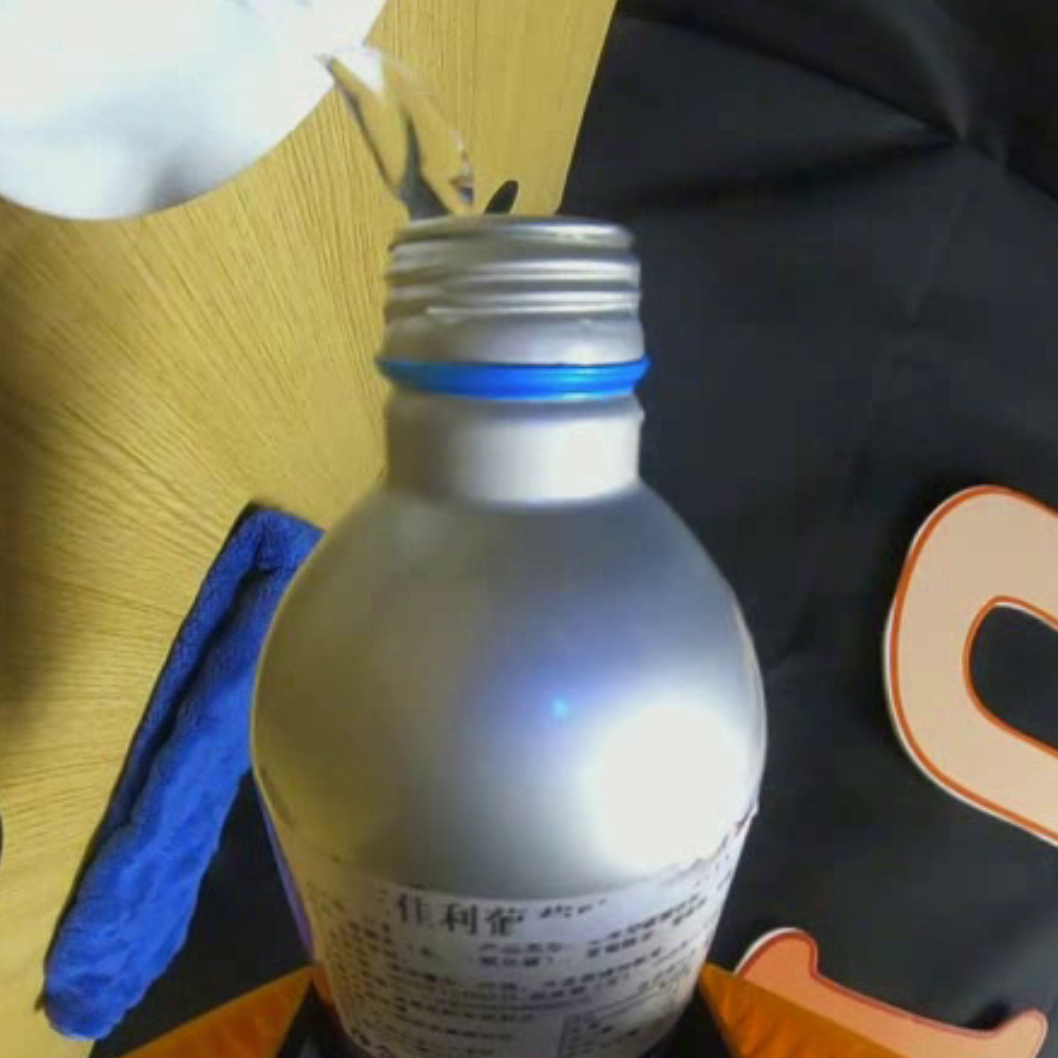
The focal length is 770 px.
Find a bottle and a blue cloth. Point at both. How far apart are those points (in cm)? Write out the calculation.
Bottle: pixel (514, 688), depth ≈ 7.0 cm
Blue cloth: pixel (191, 777), depth ≈ 32.6 cm
Difference across the image ≈ 15.6 cm
Depth difference = 32.6 - 7.0 = 25.6 cm
Total distance = √(difference across the image² + depth difference²) = √(15.6² + 25.6²) = 30.0 cm
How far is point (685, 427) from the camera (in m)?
0.515
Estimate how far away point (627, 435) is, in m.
0.079
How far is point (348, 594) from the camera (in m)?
0.077
